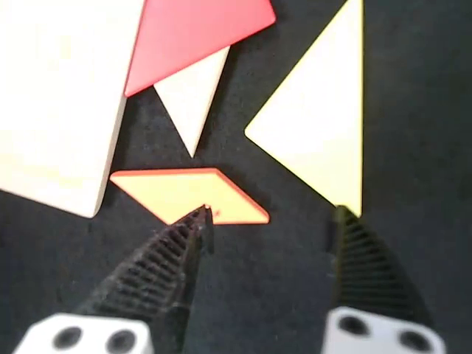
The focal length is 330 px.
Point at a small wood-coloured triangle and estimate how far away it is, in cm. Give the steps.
Pixel: (190, 96)
Edges: (155, 83), (211, 101)
Apparent span = sqrt((211 - 155)**2 + (101 - 83)**2) = 59 px
Actual span ~ 2.4 cm
Distance = focal length * actual span / apparent span = 330 * 2.4 / 59 = 13.4 cm
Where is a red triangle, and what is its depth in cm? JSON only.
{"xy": [195, 33], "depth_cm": 13.1}
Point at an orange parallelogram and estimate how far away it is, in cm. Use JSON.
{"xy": [188, 195], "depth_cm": 15.5}
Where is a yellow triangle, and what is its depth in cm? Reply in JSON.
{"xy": [321, 136], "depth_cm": 14.6}
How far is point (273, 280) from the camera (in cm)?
17.4
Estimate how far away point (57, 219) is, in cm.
16.4
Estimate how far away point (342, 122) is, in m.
0.144
